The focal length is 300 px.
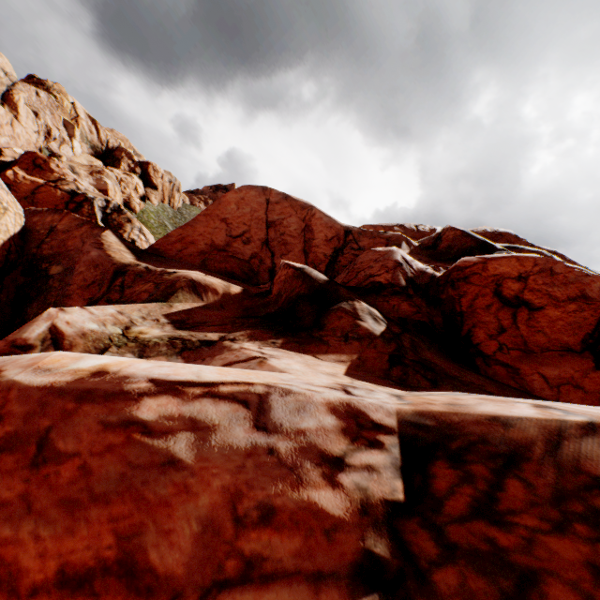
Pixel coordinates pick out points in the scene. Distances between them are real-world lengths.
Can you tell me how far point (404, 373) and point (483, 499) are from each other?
562cm

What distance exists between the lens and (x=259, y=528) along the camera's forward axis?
114 inches

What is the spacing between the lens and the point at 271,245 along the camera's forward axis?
25219 mm

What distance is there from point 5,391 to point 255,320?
9718mm

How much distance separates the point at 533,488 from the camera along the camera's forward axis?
3.14m

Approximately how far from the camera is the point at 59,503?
2.99 metres

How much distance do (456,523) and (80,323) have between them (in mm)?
10038

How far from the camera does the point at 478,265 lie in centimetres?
1257

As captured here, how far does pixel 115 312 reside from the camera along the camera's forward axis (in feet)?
33.4

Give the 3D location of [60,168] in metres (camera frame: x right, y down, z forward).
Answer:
(-19.05, -10.48, 23.86)

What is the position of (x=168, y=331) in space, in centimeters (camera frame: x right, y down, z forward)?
(-465, 111, 1059)

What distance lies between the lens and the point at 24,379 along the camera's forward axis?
339 cm

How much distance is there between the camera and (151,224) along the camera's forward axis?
44094 mm

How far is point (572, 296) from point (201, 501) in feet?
48.2

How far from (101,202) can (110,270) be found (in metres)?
13.0

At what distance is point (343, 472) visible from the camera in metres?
3.46

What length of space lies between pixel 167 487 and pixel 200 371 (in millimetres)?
1995

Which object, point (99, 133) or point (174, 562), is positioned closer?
point (174, 562)

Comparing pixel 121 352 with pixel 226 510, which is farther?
pixel 121 352

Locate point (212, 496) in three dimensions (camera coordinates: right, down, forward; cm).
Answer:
(-87, 196, 299)

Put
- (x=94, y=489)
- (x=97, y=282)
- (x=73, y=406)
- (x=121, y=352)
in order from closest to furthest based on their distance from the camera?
1. (x=94, y=489)
2. (x=73, y=406)
3. (x=121, y=352)
4. (x=97, y=282)

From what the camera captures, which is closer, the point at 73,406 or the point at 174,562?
the point at 174,562

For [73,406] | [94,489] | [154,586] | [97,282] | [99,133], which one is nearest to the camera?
[154,586]
